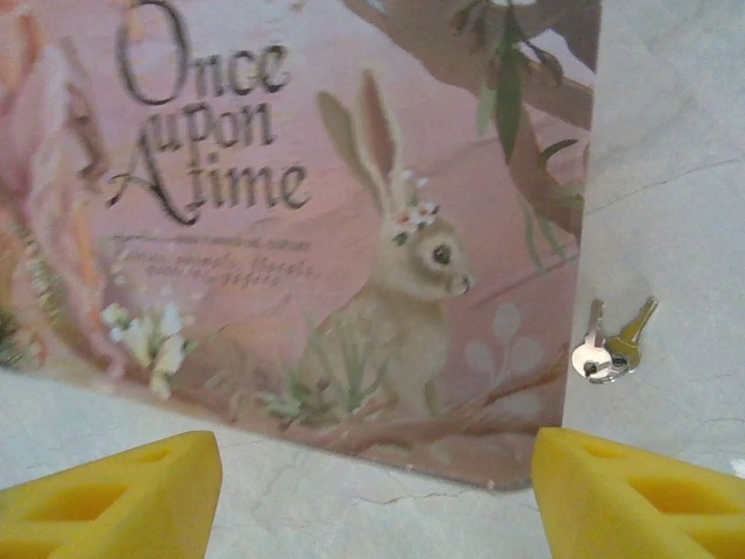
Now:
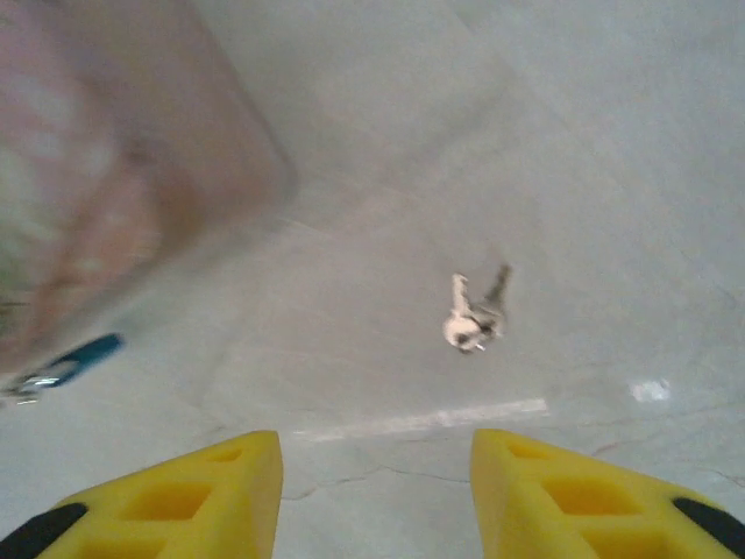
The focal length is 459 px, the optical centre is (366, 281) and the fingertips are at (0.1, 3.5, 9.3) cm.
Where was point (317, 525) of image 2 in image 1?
[398, 535]
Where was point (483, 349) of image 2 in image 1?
[612, 381]
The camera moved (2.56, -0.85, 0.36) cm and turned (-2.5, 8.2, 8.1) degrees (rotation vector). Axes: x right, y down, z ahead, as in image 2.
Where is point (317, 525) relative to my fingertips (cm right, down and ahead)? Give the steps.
Match in image 1: (398, 535)
Lens distortion: small
Corrected for the turn = (398, 535) rotated by (2.5, -8.2, -8.1) degrees = (366, 506)
Disparity in x = 366 - 317 = 49 px
Pixels from centre = 366 - 366 = 0 px
Depth = (focal length * move right - pixels from centre * move ahead) / disparity = (459 * 2.56 - 0 * 0.36) / 49 = (1175.04 - 0) / 49 = 1175.04 / 49 = 24.0 cm
Right of the camera ~ -2.6 cm
Down from the camera ~ 12.9 cm
From the fingertips = (right, down, depth) - fingertips = (-2.6, 12.9, 24.0) - (0.1, 3.5, 9.3) = (-2.7, 9.4, 14.7) cm
Is that point where the fingertips would close? no
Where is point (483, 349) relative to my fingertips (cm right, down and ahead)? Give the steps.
Match in image 1: (612, 381)
Lens distortion: small
Corrected for the turn = (612, 381) rotated by (2.5, -8.2, -8.1) degrees = (541, 326)
Disparity in x = 541 - 483 = 58 px
Pixels from centre = 541 - 366 = 175 px
Depth = (focal length * move right - pixels from centre * move ahead) / disparity = (459 * 2.56 - 175 * 0.36) / 58 = (1175.04 - 63) / 58 = 1112.04 / 58 = 19.2 cm
Right of the camera = (x - centre x) * depth / focal length = (483 - 366) * 19.2 / 459 = 4.9 cm
Down from the camera = (y - centre y) * depth / focal length = (349 - 281) * 19.2 / 459 = 2.8 cm
From the fingertips = (right, down, depth) - fingertips = (4.9, 2.8, 19.2) - (0.1, 3.5, 9.3) = (4.8, -0.7, 9.9) cm
Is that point where the fingertips would close? no
